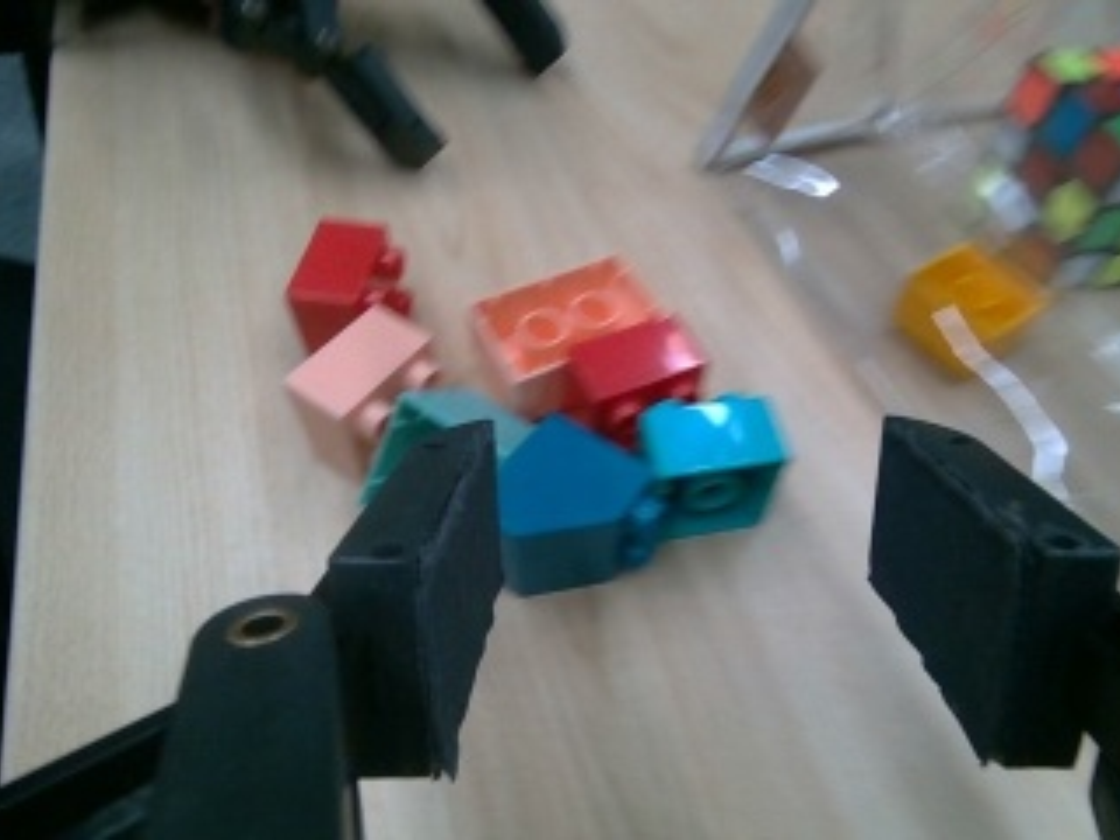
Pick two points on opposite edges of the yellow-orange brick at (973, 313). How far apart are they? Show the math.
Real span ≈ 3.4 cm
Edge pixels: (922, 267), (1008, 345)
Span in the image = √((1008 - 922)² + (345 - 267)²) = 116 px
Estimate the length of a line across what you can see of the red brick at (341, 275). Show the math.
Real span ≈ 3.3 cm
Edge pixels: (288, 297), (401, 251)
Span in the image = √((401 - 288)² + (297 - 251)²) = 122 px
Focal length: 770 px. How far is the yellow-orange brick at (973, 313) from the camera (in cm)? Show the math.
Depth = focal length × real span / span in the image = 770 × 3.4 / 116 = 22.6 cm
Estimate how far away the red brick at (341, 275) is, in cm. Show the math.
Depth = focal length × real span / span in the image = 770 × 3.3 / 122 = 20.8 cm
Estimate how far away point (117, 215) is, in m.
0.253
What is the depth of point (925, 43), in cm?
35.7
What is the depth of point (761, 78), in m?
0.257
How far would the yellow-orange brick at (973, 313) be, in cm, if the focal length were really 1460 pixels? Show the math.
Depth = focal length × real span / span in the image = 1460 × 3.4 / 116 = 42.8 cm
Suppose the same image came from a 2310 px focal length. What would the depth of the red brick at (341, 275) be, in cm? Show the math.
Depth = focal length × real span / span in the image = 2310 × 3.3 / 122 = 62.5 cm
